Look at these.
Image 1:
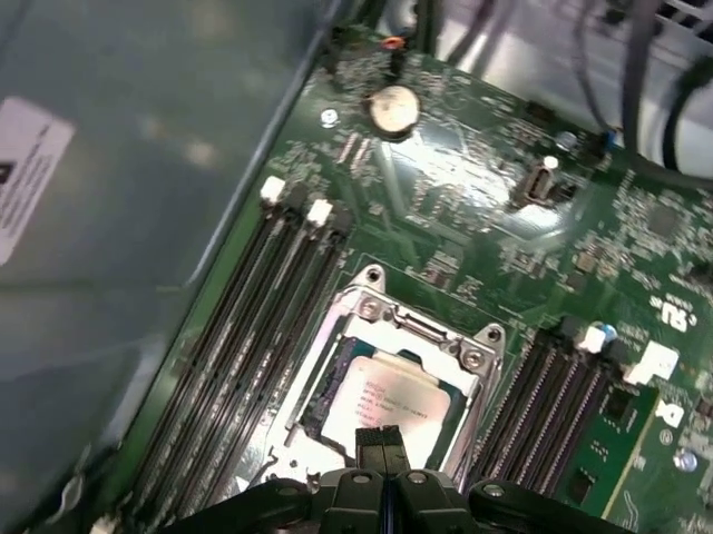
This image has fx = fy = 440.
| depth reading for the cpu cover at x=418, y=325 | 18 centimetres |
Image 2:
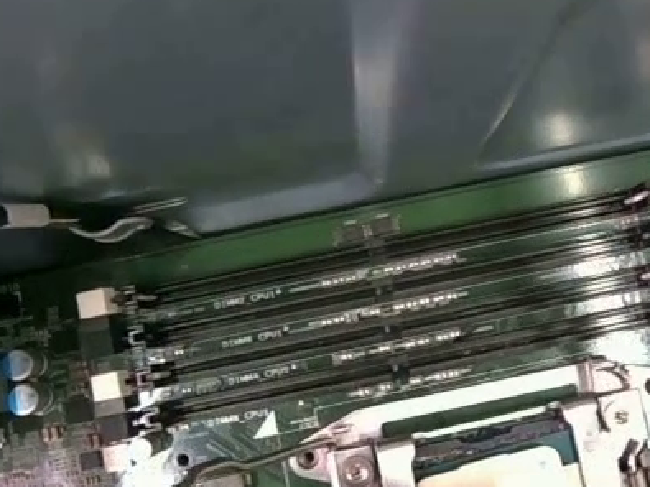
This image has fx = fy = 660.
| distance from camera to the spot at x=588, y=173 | 17 centimetres |
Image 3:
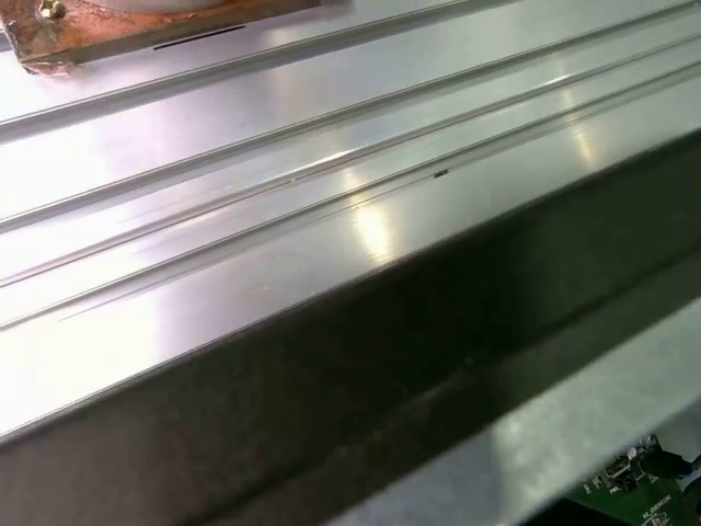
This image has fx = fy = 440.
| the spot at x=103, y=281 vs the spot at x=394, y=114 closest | the spot at x=103, y=281 |
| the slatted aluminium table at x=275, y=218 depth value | 20 centimetres |
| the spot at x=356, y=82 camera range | 22 centimetres |
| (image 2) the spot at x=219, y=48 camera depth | 9 centimetres |
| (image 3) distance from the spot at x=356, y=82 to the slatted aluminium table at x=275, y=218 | 8 centimetres |
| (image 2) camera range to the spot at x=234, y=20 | 8 centimetres |
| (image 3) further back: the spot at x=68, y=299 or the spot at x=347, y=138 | the spot at x=347, y=138 |
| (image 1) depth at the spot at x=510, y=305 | 18 centimetres |
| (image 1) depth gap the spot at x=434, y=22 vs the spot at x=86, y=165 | 11 centimetres |
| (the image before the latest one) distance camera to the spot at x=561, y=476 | 16 centimetres |
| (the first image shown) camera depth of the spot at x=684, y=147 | 20 centimetres |
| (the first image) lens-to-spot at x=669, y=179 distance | 18 centimetres |
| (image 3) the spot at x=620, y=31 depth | 26 centimetres |
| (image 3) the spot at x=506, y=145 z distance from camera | 23 centimetres |
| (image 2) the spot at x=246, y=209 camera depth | 17 centimetres |
